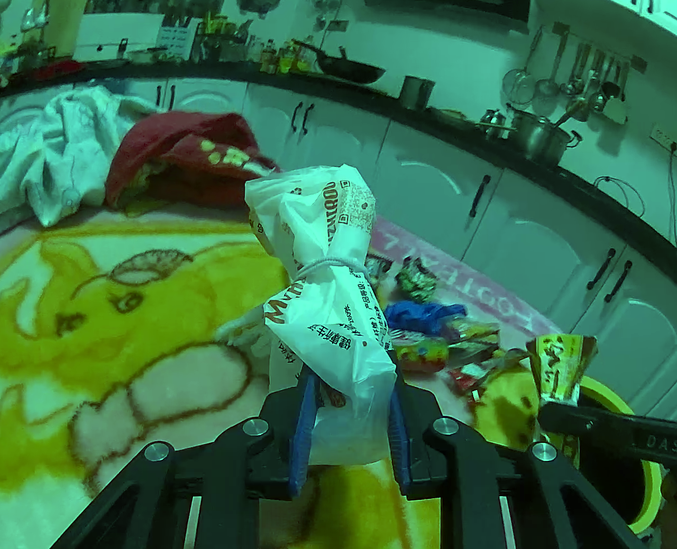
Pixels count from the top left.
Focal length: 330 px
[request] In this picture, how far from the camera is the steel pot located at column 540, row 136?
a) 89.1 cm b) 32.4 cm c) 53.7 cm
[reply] a
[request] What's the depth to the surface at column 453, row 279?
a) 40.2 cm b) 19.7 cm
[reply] a
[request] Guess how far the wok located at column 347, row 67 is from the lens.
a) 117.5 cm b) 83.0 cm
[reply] a
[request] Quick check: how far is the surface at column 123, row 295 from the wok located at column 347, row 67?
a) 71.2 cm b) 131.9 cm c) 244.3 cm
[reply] b
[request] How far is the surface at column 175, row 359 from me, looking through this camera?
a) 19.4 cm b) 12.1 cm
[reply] a
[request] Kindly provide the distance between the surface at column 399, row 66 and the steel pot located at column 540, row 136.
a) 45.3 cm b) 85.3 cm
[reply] b
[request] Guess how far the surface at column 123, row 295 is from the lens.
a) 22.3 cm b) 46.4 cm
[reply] a
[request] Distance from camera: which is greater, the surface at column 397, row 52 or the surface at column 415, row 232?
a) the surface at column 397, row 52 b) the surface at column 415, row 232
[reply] a
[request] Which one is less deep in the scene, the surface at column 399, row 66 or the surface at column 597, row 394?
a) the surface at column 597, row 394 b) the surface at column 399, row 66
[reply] a
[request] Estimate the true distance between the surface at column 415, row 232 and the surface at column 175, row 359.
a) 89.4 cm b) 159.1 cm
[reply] a
